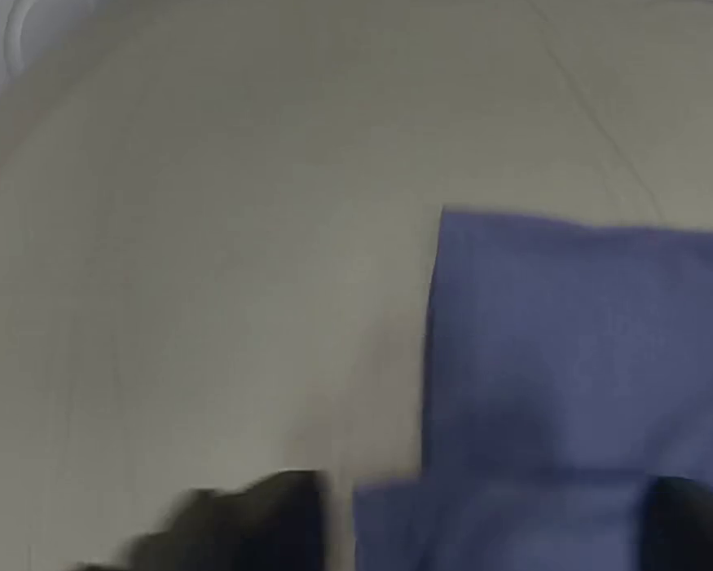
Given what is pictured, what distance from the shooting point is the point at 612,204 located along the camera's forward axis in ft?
0.952

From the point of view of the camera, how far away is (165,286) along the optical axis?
0.299 metres

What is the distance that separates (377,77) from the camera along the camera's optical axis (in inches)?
16.55

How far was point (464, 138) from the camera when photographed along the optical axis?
349mm

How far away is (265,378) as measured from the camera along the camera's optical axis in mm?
250

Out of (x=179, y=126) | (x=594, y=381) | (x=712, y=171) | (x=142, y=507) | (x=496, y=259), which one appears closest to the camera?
(x=594, y=381)

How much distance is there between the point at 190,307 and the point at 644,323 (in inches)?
10.72

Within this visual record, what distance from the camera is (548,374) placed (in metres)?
0.191

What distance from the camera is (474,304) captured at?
25.2 centimetres

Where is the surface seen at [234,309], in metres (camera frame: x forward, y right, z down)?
(0.280, -0.075, 0.014)

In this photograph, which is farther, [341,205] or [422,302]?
[341,205]

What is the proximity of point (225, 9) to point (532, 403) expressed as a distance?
0.667 m

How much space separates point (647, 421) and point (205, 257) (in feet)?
0.912

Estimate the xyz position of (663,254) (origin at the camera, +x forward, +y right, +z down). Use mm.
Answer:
(250, 195, -20)

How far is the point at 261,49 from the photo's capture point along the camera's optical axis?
19.18 inches

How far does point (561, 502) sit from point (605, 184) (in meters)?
0.245

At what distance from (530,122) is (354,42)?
0.232 m

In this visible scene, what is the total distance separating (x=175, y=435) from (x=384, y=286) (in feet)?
0.481

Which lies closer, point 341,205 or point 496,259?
point 496,259

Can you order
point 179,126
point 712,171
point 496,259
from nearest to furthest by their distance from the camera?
point 496,259
point 712,171
point 179,126

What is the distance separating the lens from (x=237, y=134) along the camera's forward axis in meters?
0.386

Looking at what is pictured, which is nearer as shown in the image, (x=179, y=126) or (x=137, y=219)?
(x=137, y=219)

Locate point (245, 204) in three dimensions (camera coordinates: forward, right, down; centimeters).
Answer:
(33.2, -8.2, -5.7)
